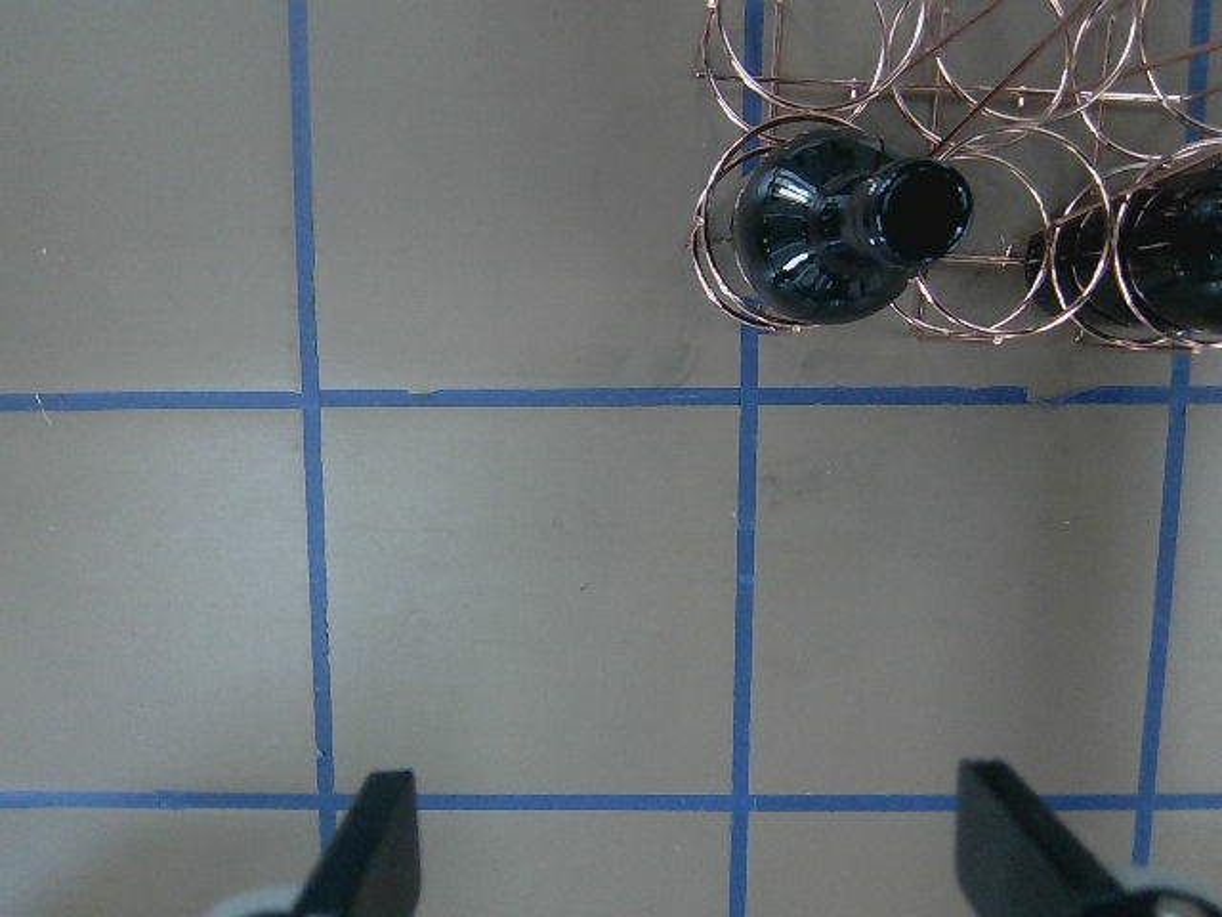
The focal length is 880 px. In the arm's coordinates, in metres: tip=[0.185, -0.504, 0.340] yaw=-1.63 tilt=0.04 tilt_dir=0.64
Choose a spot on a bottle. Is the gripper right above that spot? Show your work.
Bottle: pixel (842, 220)
Where the gripper would land: (652, 522)
Gap right in the image ≈ 0.059 m
Gap up in the image ≈ 0.126 m
Image right, in the arm's axes = (cos(yaw), sin(yaw)) = (cos(-1.63), sin(-1.63)) = (-0.059, -0.998)
Image up, in the arm's axes = (-sin(yaw), cos(yaw)) = (0.998, -0.059)
Move = gap right * image right + gap up * image up = 0.059 * (-0.059, -0.998) + 0.126 * (0.998, -0.059) = (0.122, -0.066) m
New position = tip + move = (0.185, -0.504) + (0.122, -0.066) = (0.307, -0.570) m
Length of the move = sqrt(0.122^2 + (-0.066)^2) = 0.139 m
Lined up (within 0.02 m)? 0.139 >= 0.02, so no
